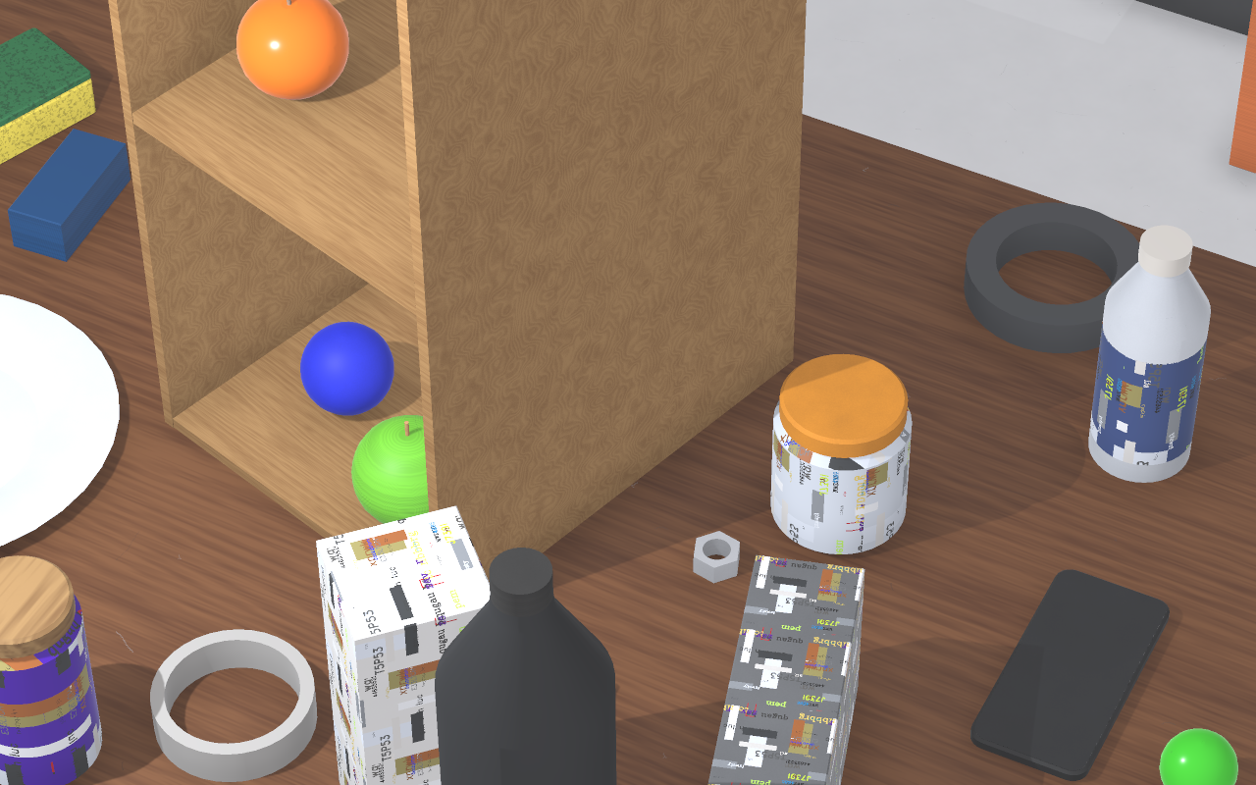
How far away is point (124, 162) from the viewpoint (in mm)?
2371

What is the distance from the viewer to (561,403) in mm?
2084

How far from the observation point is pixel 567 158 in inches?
77.25

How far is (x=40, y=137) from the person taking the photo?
94.89 inches

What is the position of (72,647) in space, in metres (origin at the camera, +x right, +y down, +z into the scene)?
(-0.298, 0.137, 1.963)

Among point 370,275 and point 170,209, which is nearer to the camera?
point 370,275

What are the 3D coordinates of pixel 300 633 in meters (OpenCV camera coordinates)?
(-0.189, 0.139, 2.109)

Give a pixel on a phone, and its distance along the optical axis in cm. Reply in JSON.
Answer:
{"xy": [1070, 675], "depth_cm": 207.2}

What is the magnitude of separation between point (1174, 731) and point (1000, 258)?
0.386 meters

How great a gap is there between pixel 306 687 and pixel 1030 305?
1.733 ft

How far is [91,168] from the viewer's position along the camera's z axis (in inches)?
92.40

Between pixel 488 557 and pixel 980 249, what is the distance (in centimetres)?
40.4

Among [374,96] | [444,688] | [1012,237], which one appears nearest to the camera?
[444,688]

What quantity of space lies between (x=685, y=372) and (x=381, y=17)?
0.910 ft

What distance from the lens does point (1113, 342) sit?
6.983 ft

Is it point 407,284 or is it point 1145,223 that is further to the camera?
point 1145,223

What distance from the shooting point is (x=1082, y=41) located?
3.928 metres

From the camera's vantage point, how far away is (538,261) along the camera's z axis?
1.991 meters
